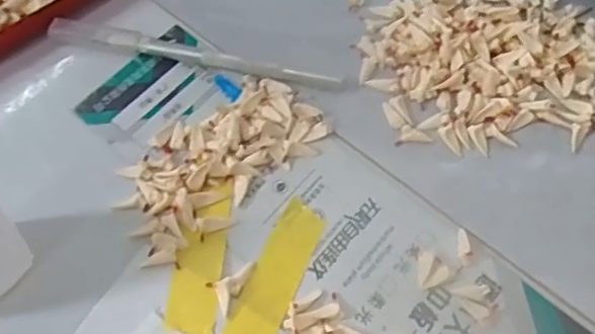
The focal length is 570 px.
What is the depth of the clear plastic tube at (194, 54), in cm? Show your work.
Edges: (49, 26), (342, 81)
Physical size: about 14.4 cm
Size in pixels = sqrt((342 - 49)^2 + (81 - 26)^2) = 298 px
Depth = focal length * physical size / size in pixels = 570 * 14.4 / 298 = 27.5 cm
